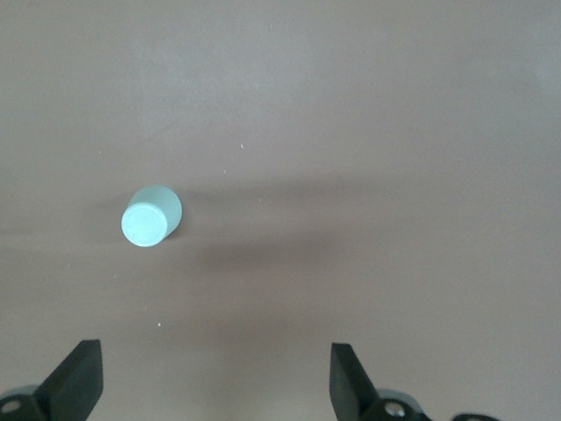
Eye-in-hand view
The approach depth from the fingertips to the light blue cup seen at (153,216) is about 31.4 cm.
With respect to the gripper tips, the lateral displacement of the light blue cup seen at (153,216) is 9.8 cm left.
